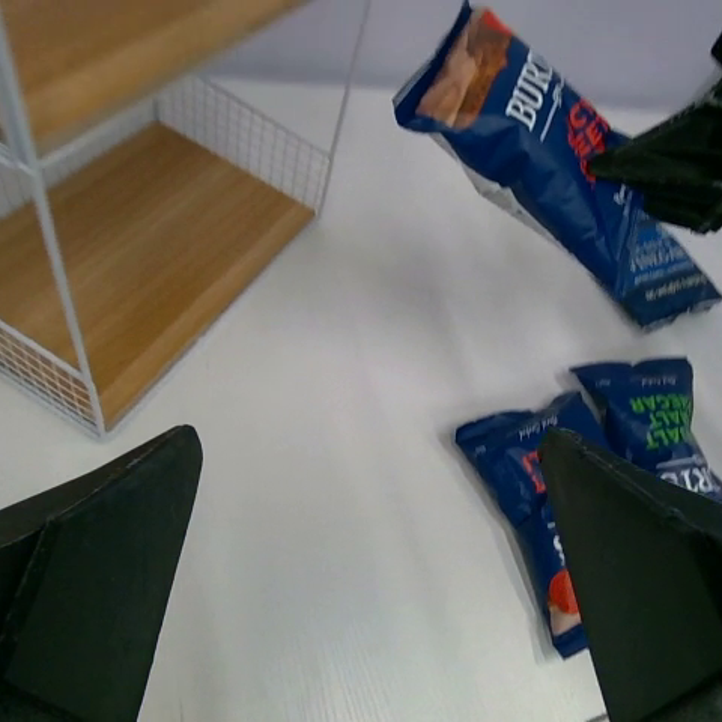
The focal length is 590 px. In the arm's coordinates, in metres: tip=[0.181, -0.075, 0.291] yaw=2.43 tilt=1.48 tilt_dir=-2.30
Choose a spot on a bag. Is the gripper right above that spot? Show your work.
Bag: pixel (524, 136)
Where the gripper would land: (258, 641)
Offset right in the picture ≈ 0.095 m
Offset up in the picture ≈ 0.231 m
Picture right, in the arm's axes = (cos(yaw), sin(yaw)) = (cos(2.43), sin(2.43)) = (-0.757, 0.653)
Picture up, in the arm's axes = (-sin(yaw), cos(yaw)) = (-0.653, -0.757)
Move = offset right * picture right + offset up * picture up = 0.095 * (-0.757, 0.653) + 0.231 * (-0.653, -0.757) = (-0.223, -0.113) m
Goal = tip + move = (0.181, -0.075) + (-0.223, -0.113) = (-0.042, -0.188) m
Length of the move = sqrt((-0.223)^2 + (-0.113)^2) = 0.250 m
Lined up (within 0.02 m)? 0.250 >= 0.02, so no
